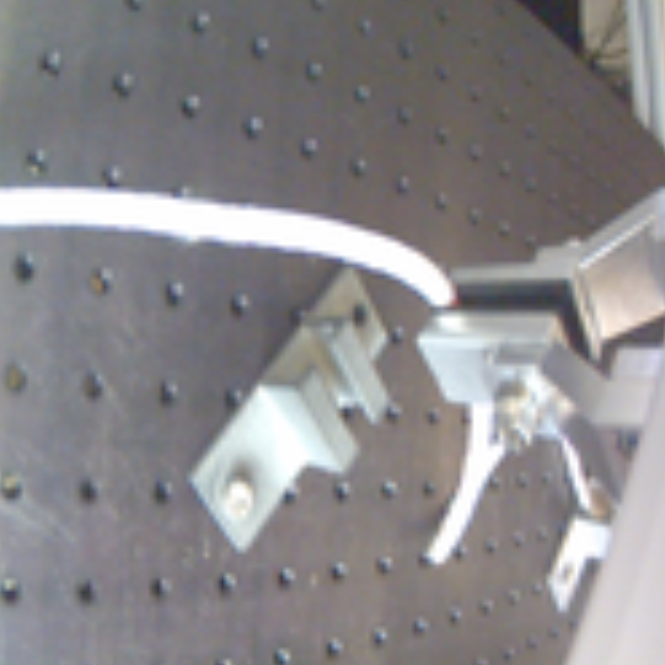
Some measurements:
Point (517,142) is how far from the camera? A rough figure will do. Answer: Approximately 30 centimetres.
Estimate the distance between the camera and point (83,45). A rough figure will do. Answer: Approximately 16 centimetres.
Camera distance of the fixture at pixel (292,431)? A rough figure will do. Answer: Approximately 20 centimetres.
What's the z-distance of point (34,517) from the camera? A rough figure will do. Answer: Approximately 15 centimetres.
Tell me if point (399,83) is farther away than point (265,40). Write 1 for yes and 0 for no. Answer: 1
